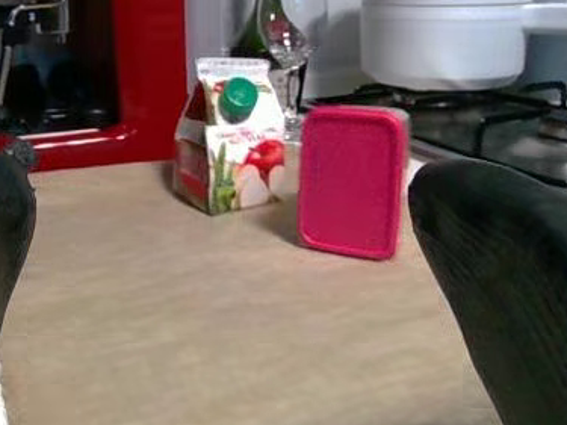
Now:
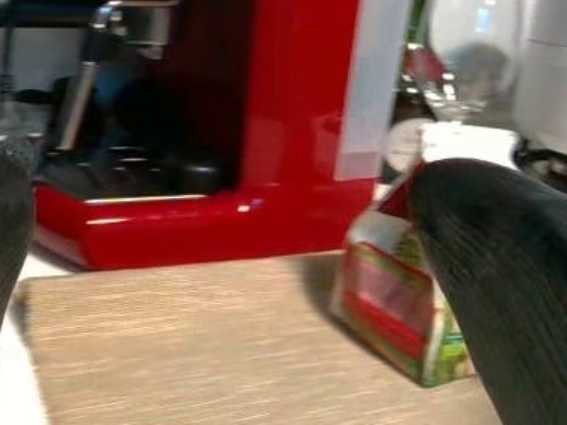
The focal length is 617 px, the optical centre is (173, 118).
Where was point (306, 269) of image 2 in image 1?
[162, 167]
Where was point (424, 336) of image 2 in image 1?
[206, 184]
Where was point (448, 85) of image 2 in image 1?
[286, 41]
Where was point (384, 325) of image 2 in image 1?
[193, 186]
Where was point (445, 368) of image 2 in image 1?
[222, 202]
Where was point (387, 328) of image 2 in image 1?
[194, 187]
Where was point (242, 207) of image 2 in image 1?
[124, 134]
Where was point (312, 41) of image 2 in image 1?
[154, 19]
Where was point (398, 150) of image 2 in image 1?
hidden
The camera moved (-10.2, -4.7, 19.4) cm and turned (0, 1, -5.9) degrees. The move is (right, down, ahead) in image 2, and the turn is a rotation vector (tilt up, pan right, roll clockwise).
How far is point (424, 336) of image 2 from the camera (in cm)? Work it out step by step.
Match in image 1: (206, 184)
Lens distortion: small
Without the rotation = (206, 184) rotated by (0, -1, 5.9) degrees = (188, 186)
Disparity in x = 188 - 424 = -236 px
Pixels from centre = 188 - 173 = 15 px
Depth = (focal length × move right - pixels from centre × move ahead) / disparity = (617 × (-10.2) - 15 × 19.4) / (-236) = (-6293.4 - 291) / (-236) = -6584.4 / (-236) = 27.9 cm
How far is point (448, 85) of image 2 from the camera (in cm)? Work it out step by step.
Match in image 1: (286, 41)
Lens distortion: small
Without the rotation = (286, 41) rotated by (0, -1, 5.9) degrees = (282, 53)
Disparity in x = 282 - 448 = -166 px
Pixels from centre = 282 - 173 = 109 px
Depth = (focal length × move right - pixels from centre × move ahead) / disparity = (617 × (-10.2) - 109 × 19.4) / (-166) = (-6293.4 - 2114.6) / (-166) = -8408 / (-166) = 50.7 cm
